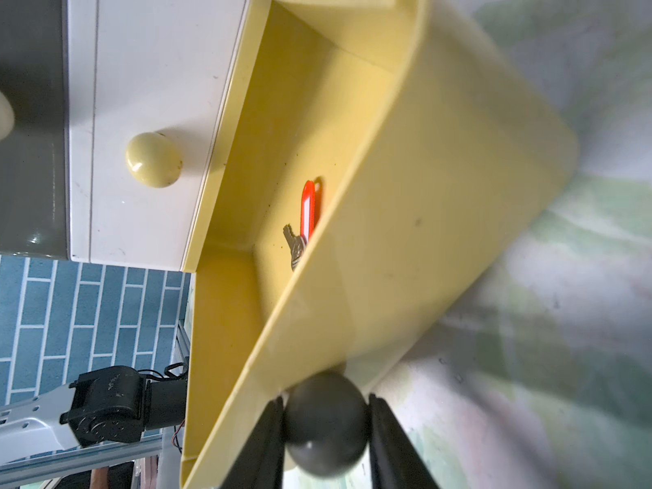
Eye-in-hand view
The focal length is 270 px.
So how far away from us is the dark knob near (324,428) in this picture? Approximately 0.077 m.
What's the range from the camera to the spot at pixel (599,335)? Approximately 0.076 m.
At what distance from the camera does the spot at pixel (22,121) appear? Approximately 0.138 m.
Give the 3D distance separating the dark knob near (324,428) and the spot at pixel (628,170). Approximately 0.106 m.
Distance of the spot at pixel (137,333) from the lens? Approximately 0.649 m.
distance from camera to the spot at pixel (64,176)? Approximately 0.159 m.
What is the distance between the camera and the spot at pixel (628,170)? Approximately 0.077 m.
